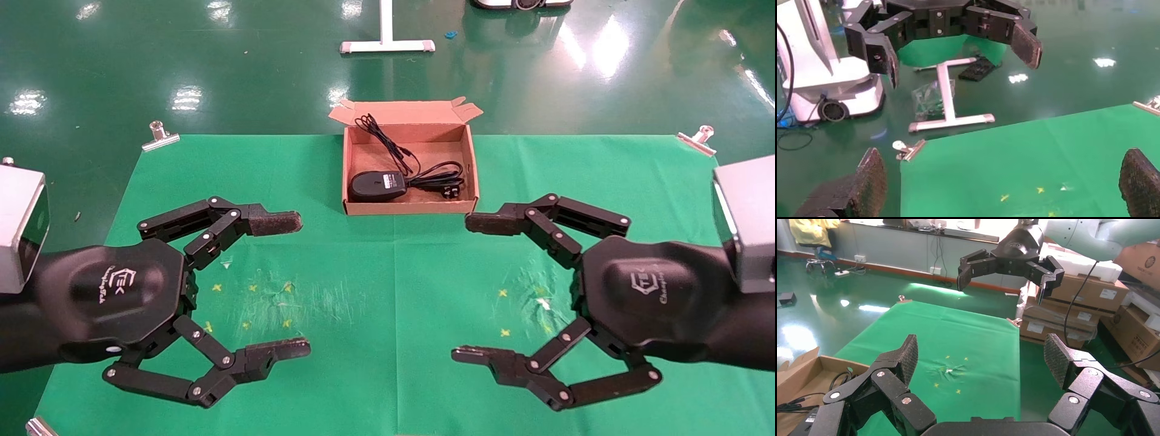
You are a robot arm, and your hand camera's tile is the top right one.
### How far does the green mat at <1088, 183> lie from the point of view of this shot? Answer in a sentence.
The distance between the lens and the green mat at <1088, 183> is 65.1 centimetres.

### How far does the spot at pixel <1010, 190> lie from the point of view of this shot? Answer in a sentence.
The distance between the lens and the spot at pixel <1010, 190> is 65.1 centimetres.

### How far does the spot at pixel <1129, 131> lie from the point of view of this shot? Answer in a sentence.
The distance between the lens and the spot at pixel <1129, 131> is 78.4 centimetres.

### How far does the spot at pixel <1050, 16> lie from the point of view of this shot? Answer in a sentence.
The distance between the lens and the spot at pixel <1050, 16> is 320.7 centimetres.

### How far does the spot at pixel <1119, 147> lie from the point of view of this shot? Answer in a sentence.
The distance between the lens and the spot at pixel <1119, 147> is 73.6 centimetres.

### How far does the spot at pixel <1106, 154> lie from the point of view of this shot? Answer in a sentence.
The distance between the lens and the spot at pixel <1106, 154> is 72.1 centimetres.

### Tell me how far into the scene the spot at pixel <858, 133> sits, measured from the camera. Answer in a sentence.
The range from the camera to the spot at pixel <858, 133> is 224.4 centimetres.

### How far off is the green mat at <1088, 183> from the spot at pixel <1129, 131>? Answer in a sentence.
The direct distance between the spot at pixel <1129, 131> and the green mat at <1088, 183> works out to 20.9 centimetres.

